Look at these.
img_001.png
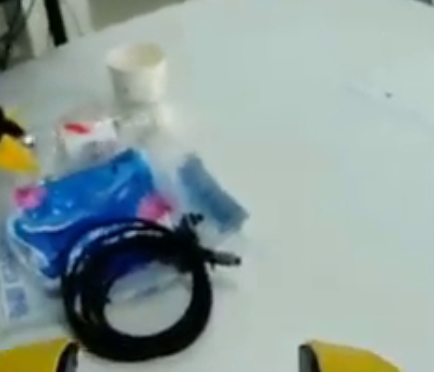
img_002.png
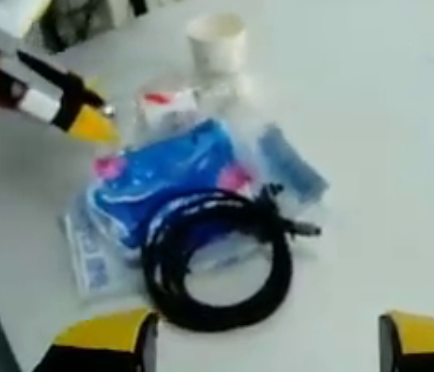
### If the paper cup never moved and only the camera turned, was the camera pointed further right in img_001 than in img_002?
yes

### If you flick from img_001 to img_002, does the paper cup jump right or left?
right

